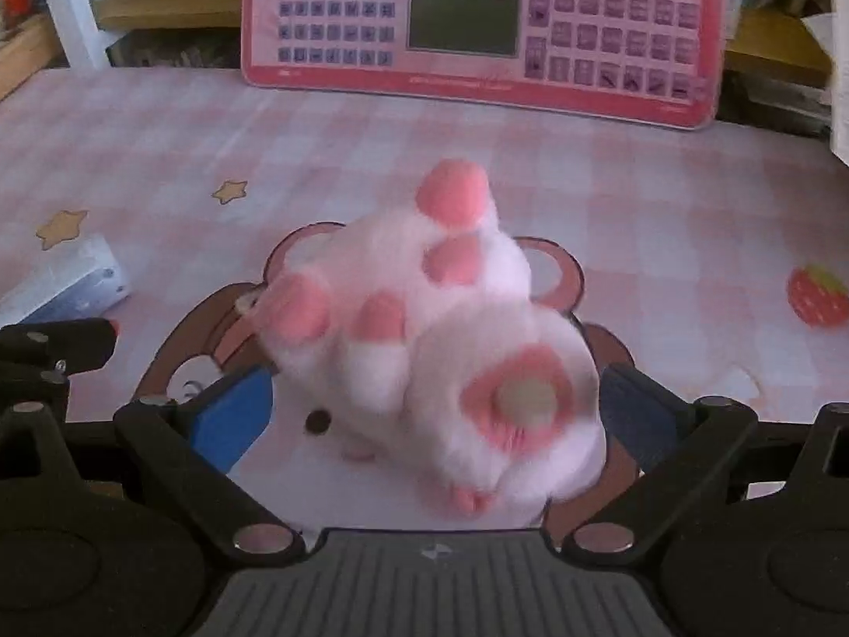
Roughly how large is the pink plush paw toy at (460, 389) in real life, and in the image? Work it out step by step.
Real span ≈ 9.7 cm
Opposite edges: (351, 223), (533, 501)
Span in the image = √((533 − 351)² + (501 − 223)²) = 332 px
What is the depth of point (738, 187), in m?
0.286
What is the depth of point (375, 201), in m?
0.293
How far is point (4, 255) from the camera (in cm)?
28.2
